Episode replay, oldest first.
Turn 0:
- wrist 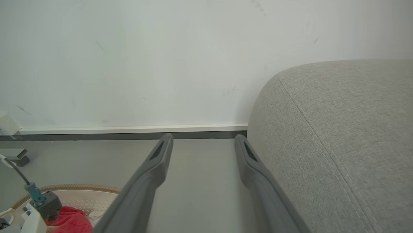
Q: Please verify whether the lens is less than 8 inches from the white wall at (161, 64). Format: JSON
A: {"result": false}
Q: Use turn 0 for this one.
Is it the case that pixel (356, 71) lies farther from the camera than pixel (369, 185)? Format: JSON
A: {"result": true}
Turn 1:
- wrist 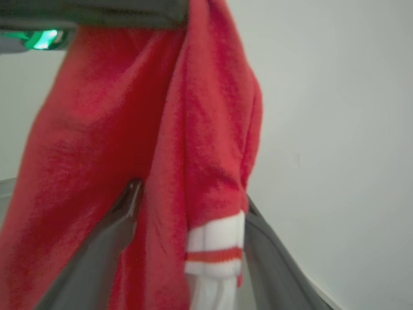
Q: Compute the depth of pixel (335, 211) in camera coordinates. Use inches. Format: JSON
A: {"result_in": 20.0}
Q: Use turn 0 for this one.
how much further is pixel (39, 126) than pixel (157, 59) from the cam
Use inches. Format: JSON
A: {"result_in": 8.1}
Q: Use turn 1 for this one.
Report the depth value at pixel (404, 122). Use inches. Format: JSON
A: {"result_in": 16.8}
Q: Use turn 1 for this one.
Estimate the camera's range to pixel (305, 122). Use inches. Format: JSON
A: {"result_in": 20.3}
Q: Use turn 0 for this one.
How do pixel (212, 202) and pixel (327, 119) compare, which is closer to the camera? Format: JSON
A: {"result": "pixel (327, 119)"}
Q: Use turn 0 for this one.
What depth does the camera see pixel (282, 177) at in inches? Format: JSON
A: {"result_in": 8.0}
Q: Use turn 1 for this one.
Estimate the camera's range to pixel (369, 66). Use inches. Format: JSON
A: {"result_in": 17.7}
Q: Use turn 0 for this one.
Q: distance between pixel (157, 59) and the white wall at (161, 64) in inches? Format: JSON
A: {"result_in": 0.7}
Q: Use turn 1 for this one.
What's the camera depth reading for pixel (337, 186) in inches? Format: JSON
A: {"result_in": 19.8}
